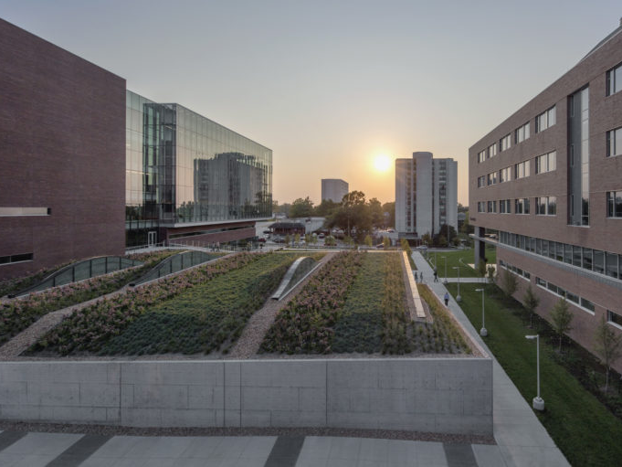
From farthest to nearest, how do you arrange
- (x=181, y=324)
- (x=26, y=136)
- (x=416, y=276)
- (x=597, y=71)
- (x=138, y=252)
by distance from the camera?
1. (x=416, y=276)
2. (x=138, y=252)
3. (x=26, y=136)
4. (x=597, y=71)
5. (x=181, y=324)

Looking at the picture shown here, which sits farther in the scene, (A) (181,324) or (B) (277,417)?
(A) (181,324)

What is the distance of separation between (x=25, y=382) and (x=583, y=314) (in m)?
26.8

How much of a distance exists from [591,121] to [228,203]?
135ft

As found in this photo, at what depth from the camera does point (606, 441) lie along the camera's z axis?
1379 cm

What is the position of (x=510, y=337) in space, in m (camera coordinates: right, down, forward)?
(12.39, 6.50, 25.40)

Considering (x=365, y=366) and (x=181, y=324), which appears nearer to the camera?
(x=365, y=366)

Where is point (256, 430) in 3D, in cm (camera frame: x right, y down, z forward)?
(-176, 630, 1268)

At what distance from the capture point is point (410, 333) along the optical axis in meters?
15.1

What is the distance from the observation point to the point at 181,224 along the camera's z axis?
4320 centimetres

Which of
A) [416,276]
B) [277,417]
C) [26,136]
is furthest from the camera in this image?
[416,276]

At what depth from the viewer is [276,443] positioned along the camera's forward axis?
12.1 meters

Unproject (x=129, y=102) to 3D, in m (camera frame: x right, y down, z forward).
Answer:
(-17.98, -12.90, 38.77)

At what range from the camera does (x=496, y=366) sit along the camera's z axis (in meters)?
20.0

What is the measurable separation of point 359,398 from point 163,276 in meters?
16.5

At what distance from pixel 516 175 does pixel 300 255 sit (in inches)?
781

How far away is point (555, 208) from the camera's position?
2688 centimetres

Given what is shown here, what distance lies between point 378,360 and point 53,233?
26.4 metres

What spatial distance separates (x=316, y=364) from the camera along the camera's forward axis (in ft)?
42.3

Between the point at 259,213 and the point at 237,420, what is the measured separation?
52.8m

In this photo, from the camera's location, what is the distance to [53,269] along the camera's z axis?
81.8 ft

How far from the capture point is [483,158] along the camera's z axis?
45531 millimetres
